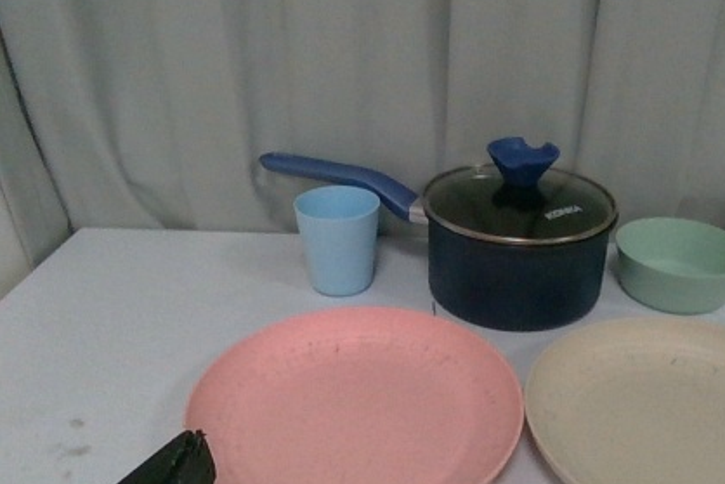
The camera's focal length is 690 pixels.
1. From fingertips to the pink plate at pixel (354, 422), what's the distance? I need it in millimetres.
391 millimetres.
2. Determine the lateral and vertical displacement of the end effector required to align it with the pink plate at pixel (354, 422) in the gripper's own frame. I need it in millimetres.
Left by 49 millimetres, down by 250 millimetres.
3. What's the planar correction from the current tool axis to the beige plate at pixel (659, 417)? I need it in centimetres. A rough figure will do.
Right by 16 centimetres, down by 25 centimetres.
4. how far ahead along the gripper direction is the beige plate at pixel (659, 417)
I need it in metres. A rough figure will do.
0.30 metres.
